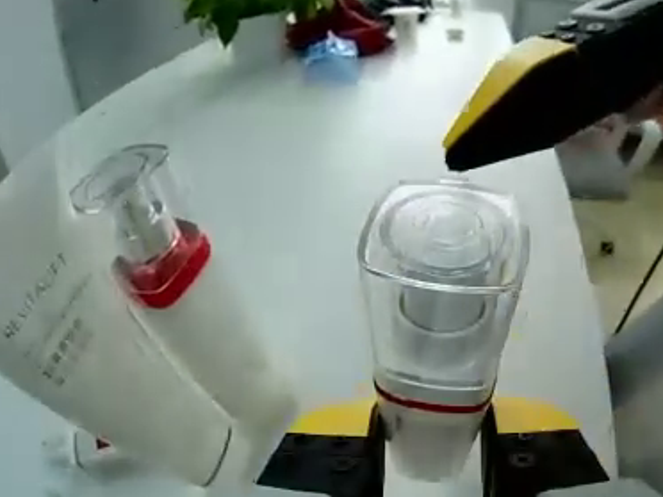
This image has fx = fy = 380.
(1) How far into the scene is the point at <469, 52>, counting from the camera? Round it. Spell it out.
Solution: seventy-five centimetres
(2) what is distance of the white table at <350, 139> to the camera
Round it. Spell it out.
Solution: forty-six centimetres
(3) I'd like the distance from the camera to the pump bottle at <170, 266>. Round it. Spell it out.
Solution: thirteen centimetres
